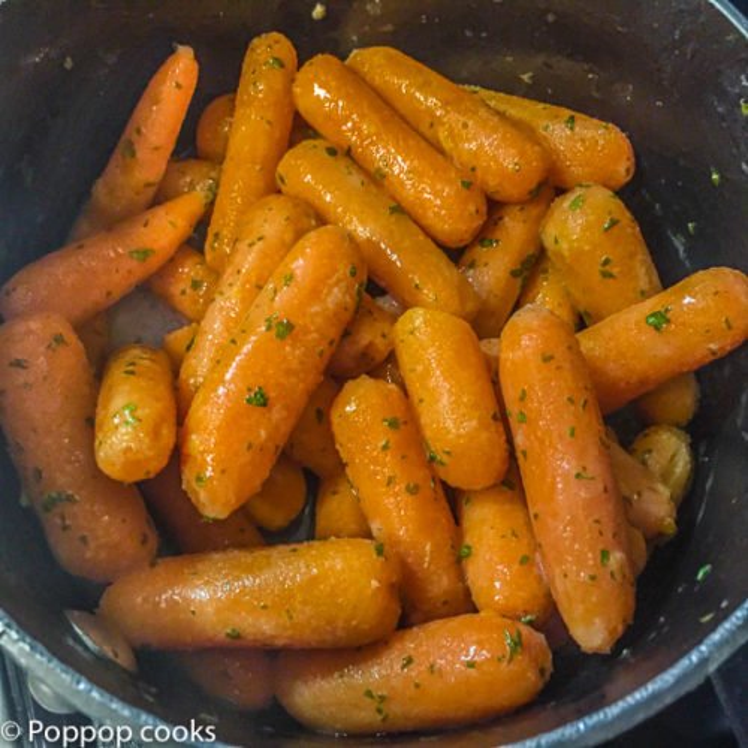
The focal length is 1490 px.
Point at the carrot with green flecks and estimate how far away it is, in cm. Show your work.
Location: (253, 141)
Opposite edges: (217, 270), (283, 36)
Apparent size = sqrt((283 - 217)^2 + (270 - 36)^2) = 243 px
Physical size: about 4.8 cm
Depth = focal length * physical size / apparent size = 1490 * 4.8 / 243 = 29.4 cm
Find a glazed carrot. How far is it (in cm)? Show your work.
Location: (567, 476)
Opposite edges: (528, 308), (606, 650)
Apparent size = sqrt((606 - 528)^2 + (650 - 308)^2) = 351 px
Physical size: about 5.9 cm
Depth = focal length * physical size / apparent size = 1490 * 5.9 / 351 = 25.0 cm
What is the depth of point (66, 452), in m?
0.262
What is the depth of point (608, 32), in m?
0.294
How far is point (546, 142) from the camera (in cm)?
29.3
